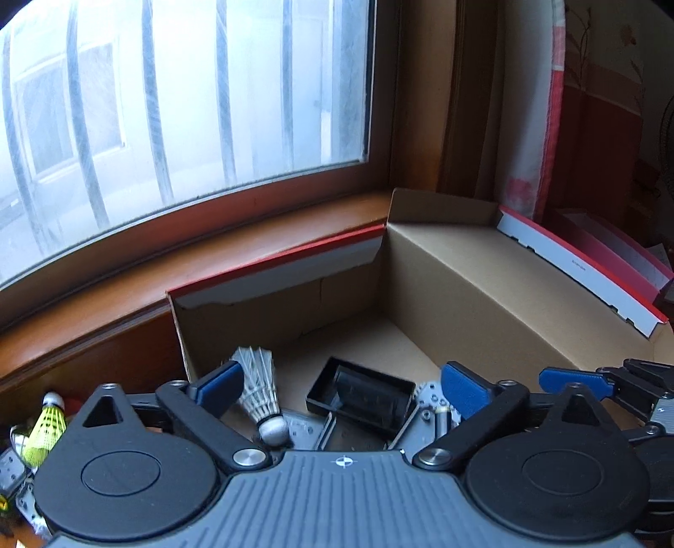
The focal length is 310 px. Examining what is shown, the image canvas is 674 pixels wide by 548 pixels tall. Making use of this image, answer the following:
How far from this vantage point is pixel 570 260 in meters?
0.363

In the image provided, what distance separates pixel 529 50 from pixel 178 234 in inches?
21.43

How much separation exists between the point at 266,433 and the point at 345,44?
0.551 metres

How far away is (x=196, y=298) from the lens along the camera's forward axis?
259 millimetres

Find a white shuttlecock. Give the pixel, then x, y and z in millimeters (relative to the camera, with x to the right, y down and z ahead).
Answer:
[263, 390], at (-69, 88, 257)

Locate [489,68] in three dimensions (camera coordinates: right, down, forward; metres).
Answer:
(0.222, -0.336, 0.356)

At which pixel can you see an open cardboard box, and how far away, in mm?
(485, 291), 251 mm

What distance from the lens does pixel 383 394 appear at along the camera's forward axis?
29.1 centimetres

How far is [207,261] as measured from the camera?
319mm

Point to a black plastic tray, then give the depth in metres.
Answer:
(362,398), 0.288 metres

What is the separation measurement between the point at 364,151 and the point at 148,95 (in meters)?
0.347

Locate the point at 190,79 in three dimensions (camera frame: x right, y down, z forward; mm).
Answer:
(-229, -313, 353)

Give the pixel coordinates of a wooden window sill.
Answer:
(211, 261)

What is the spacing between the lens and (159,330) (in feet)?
0.874

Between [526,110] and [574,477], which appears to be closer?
[574,477]

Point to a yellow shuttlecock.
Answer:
[46, 426]

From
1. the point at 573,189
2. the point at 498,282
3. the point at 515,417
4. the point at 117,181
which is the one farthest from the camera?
the point at 573,189

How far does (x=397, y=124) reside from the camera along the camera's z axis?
1.470 feet

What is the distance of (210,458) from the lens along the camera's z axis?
56 mm

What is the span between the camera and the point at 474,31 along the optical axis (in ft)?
1.002

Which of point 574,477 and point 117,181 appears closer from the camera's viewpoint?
point 574,477

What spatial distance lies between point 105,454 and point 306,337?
313mm
